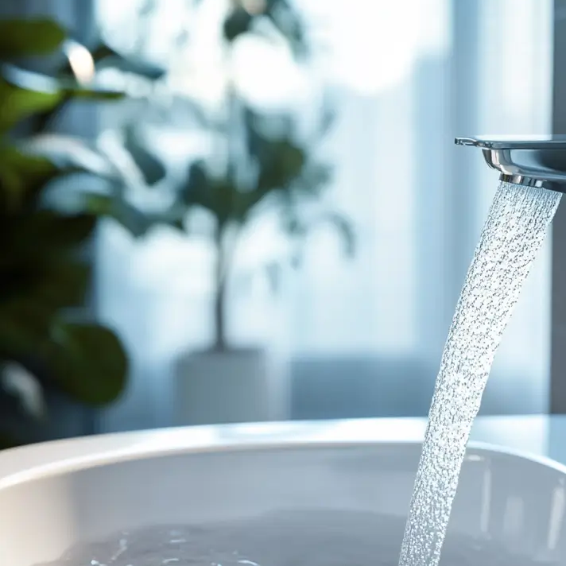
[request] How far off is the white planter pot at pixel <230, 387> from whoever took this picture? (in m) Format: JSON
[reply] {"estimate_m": 3.198}
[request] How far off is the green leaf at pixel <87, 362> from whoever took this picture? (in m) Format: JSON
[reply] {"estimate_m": 3.029}
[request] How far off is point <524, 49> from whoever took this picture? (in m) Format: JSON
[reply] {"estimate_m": 3.296}
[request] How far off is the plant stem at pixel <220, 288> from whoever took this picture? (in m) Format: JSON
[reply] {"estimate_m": 3.217}
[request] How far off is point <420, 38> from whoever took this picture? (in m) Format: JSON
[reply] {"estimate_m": 3.317}
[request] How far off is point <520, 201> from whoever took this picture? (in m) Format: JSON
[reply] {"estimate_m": 1.778}
